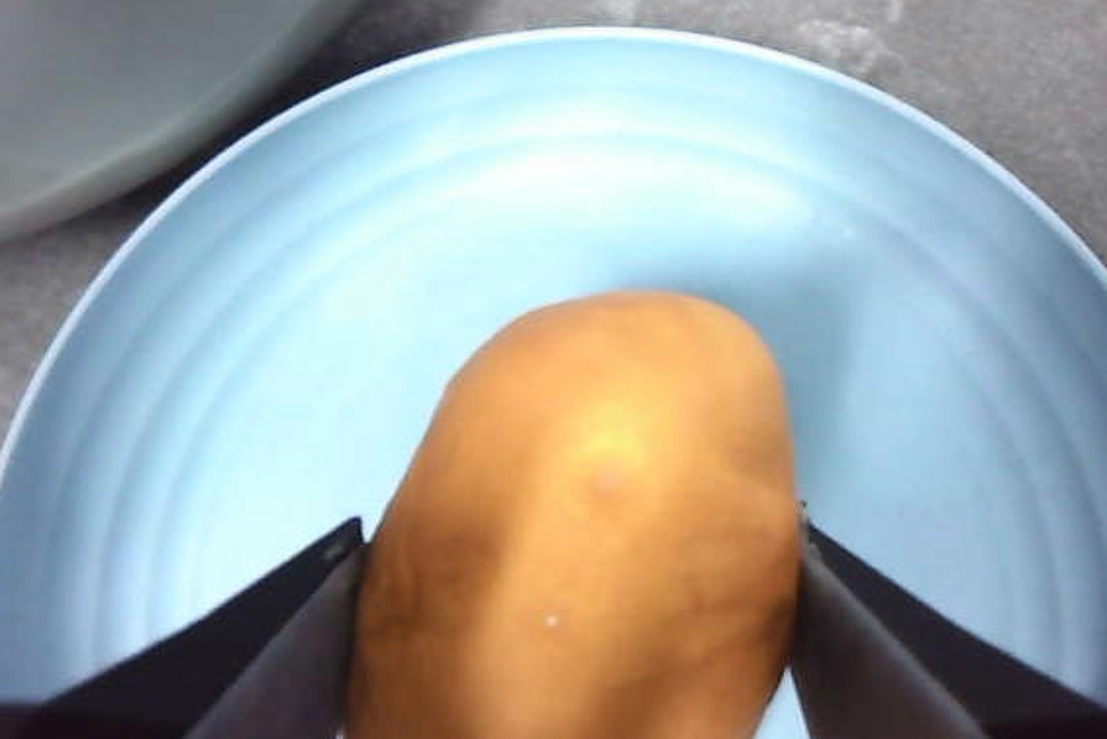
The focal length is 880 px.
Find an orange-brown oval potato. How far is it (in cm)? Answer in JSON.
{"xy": [582, 575], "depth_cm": 9.6}
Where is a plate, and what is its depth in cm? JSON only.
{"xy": [234, 393], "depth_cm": 16.9}
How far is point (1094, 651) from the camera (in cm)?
14.9
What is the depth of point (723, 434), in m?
0.109
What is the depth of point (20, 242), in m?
0.187
